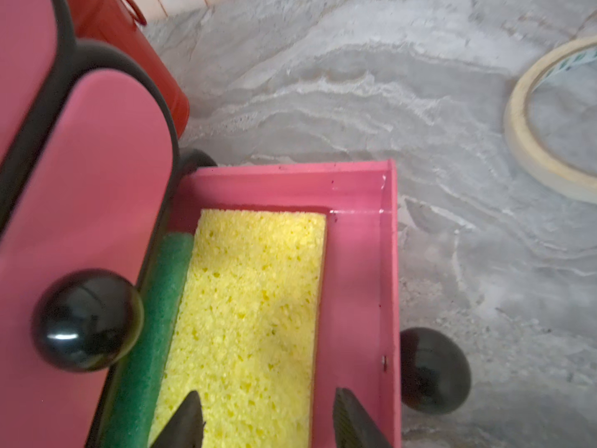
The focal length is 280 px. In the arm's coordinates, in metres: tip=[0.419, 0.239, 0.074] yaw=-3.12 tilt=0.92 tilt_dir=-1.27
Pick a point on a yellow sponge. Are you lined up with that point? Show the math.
Yellow sponge: at (243, 338)
Where the gripper would land if lowered straight down: (303, 399)
Offset right in the image ≈ -0.028 m
Offset up in the image ≈ 0.026 m
Image right, in the arm's axes = (cos(yaw), sin(yaw)) = (cos(-3.12), sin(-3.12)) = (-1.000, -0.022)
Image up, in the arm's axes = (-sin(yaw), cos(yaw)) = (0.022, -1.000)
Move = offset right · image right + offset up · image up = -0.028 · (-1.000, -0.022) + 0.026 · (0.022, -1.000) = (0.029, -0.025) m
Target = tip + move = (0.419, 0.239) + (0.029, -0.025) = (0.448, 0.214) m
Distance to move = √(0.029² + (-0.025)²) = 0.038 m
Lined up (within 0.02 m)? 0.038 ≥ 0.02, so no
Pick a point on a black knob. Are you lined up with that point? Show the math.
Black knob: at (88, 315)
Where the gripper would land if lowered straight down: (303, 399)
Offset right in the image ≈ -0.045 m
Offset up in the image ≈ 0.024 m
Image right, in the arm's axes = (cos(yaw), sin(yaw)) = (cos(-3.12), sin(-3.12)) = (-1.000, -0.022)
Image up, in the arm's axes = (-sin(yaw), cos(yaw)) = (0.022, -1.000)
Move = offset right · image right + offset up · image up = -0.045 · (-1.000, -0.022) + 0.024 · (0.022, -1.000) = (0.046, -0.023) m
Target = tip + move = (0.419, 0.239) + (0.046, -0.023) = (0.465, 0.216) m
Distance to move = √(0.046² + (-0.023)²) = 0.051 m
Lined up (within 0.02 m)? 0.051 ≥ 0.02, so no
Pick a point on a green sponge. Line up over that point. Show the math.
Green sponge: at (124, 442)
Where the gripper would land if lowered straight down: (303, 399)
Offset right in the image ≈ -0.084 m
Offset up in the image ≈ -0.019 m
Image right, in the arm's axes = (cos(yaw), sin(yaw)) = (cos(-3.12), sin(-3.12)) = (-1.000, -0.022)
Image up, in the arm's axes = (-sin(yaw), cos(yaw)) = (0.022, -1.000)
Move = offset right · image right + offset up · image up = -0.084 · (-1.000, -0.022) + (-0.019) · (0.022, -1.000) = (0.084, 0.021) m
Target = tip + move = (0.419, 0.239) + (0.084, 0.021) = (0.503, 0.260) m
Distance to move = √(0.084² + 0.021²) = 0.087 m
Lined up to begin with (within 0.02 m)? 0.087 ≥ 0.02, so no
